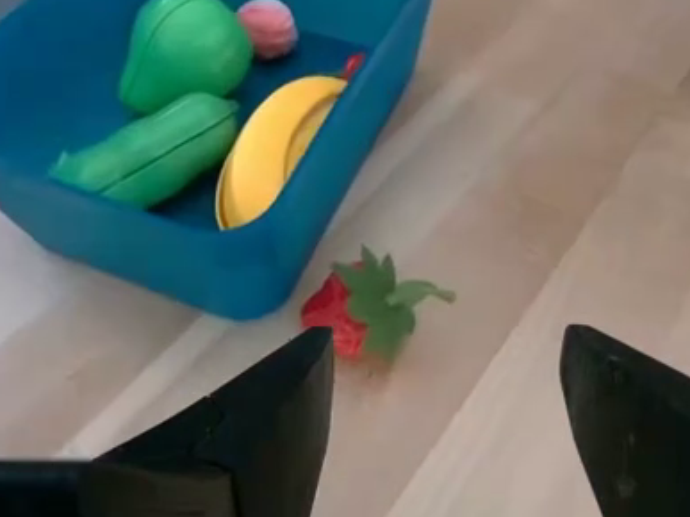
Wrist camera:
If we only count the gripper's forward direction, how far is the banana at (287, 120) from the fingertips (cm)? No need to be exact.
13
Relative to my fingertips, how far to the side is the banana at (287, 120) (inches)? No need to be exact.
left 2
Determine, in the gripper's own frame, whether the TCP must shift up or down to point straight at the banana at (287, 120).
up
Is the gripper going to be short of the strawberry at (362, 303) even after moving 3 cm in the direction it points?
yes
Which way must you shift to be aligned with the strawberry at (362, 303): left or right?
left
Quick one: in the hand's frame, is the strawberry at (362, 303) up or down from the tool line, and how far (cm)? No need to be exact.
down 2
